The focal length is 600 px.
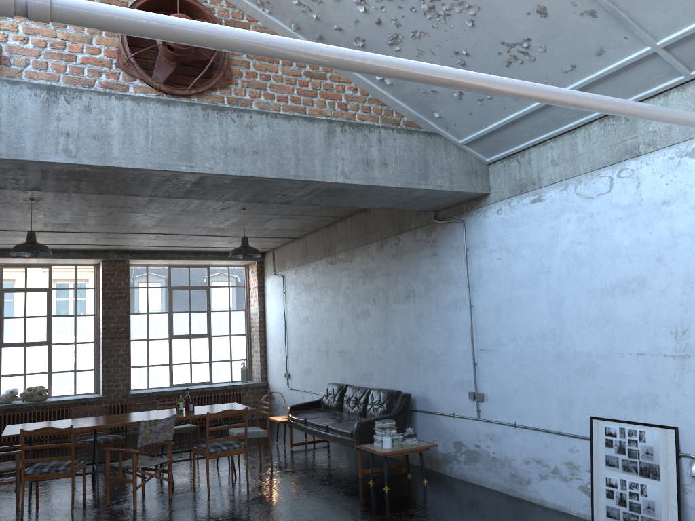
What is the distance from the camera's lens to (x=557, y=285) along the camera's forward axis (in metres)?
6.12

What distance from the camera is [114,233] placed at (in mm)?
10896

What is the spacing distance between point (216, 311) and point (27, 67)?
32.6 ft

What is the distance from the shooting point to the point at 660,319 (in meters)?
5.09

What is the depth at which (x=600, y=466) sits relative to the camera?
18.2ft

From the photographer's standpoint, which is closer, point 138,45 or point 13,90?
point 13,90

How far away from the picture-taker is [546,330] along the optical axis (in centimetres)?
625

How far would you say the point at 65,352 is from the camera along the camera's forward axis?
13.1 m

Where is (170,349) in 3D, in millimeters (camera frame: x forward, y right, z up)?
(14026, -4120, -2080)

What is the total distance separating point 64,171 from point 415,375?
5.26 m

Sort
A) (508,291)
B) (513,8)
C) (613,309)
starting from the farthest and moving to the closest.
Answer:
(508,291) > (613,309) > (513,8)

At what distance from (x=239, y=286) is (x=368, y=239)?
608cm

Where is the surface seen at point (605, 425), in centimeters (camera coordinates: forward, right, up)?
(556, 238, -153)

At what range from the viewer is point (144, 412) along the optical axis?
865 centimetres

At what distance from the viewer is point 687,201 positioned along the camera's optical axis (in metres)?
4.88

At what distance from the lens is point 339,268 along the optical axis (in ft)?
35.1

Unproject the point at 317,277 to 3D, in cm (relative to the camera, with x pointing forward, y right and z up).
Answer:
(1158, -58, -32)

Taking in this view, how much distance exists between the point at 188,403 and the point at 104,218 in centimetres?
332

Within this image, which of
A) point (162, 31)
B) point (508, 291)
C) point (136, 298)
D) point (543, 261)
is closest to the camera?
point (162, 31)

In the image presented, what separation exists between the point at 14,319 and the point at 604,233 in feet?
39.0

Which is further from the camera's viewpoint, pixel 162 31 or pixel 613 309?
pixel 613 309

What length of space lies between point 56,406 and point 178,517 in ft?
22.9

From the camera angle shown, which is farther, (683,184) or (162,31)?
(683,184)
